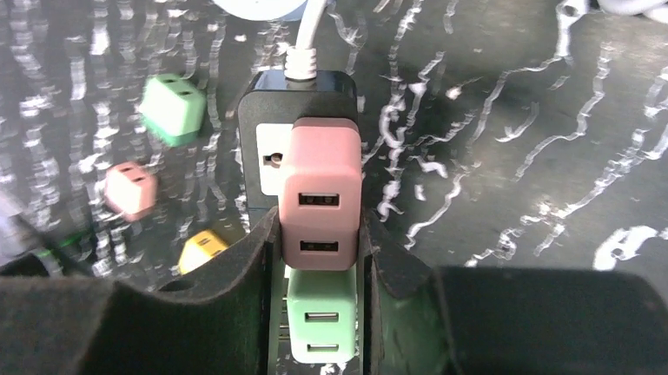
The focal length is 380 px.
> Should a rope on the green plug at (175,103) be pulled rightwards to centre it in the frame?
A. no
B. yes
B
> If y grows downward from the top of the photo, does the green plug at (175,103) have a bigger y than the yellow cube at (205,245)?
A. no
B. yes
A
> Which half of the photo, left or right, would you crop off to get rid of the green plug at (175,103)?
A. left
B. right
A
